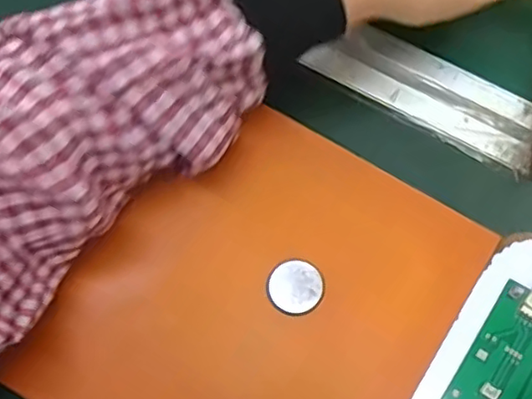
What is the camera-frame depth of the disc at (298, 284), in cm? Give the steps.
Edge pixels: (265, 287), (324, 287)
Actual span across the view ~ 3.1 cm
Span in pixels = 324 - 265 = 59 px
Focal length ~ 600 px
Depth = focal length * actual span / span in pixels = 600 * 3.1 / 59 = 31.5 cm
